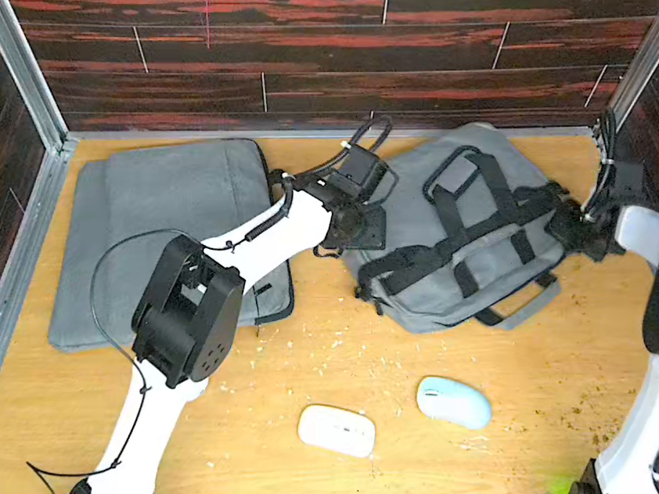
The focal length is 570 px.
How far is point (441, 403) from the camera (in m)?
0.85
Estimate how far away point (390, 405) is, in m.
0.87
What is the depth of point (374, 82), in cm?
113.4
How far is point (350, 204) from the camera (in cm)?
73.2
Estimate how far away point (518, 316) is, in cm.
94.8
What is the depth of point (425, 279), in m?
0.94
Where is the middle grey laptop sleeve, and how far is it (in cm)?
(181, 185), 104.3 cm
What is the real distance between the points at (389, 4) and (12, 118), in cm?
74.7
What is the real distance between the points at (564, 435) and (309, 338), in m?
0.40
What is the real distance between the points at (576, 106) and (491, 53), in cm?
26.3
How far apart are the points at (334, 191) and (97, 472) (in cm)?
42.5
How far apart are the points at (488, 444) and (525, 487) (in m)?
0.07
